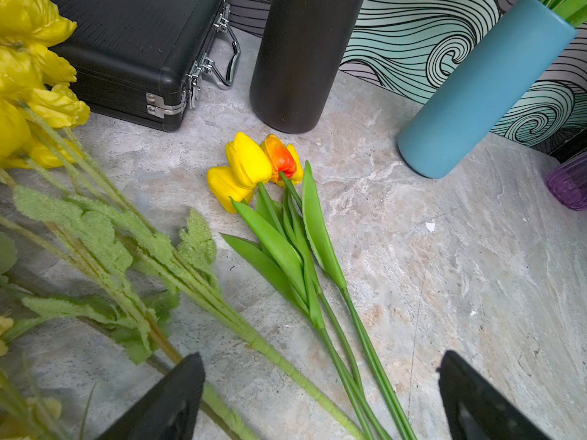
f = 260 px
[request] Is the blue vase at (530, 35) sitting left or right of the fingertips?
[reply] That's right.
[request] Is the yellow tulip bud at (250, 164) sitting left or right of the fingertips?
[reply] That's left.
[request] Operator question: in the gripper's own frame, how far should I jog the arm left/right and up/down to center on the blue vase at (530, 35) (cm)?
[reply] Aligning the claw with the blue vase at (530, 35) in the end effector's frame takes 22.3 centimeters right and 12.2 centimeters up.
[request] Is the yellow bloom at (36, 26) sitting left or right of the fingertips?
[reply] That's left.
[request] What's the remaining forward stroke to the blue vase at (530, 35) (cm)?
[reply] 26.4 centimeters.
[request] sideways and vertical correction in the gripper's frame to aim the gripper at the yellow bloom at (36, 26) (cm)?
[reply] The gripper should go 20.0 centimeters left and 11.6 centimeters up.
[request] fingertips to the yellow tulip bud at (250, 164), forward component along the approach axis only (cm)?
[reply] Approx. 15.7 centimeters.
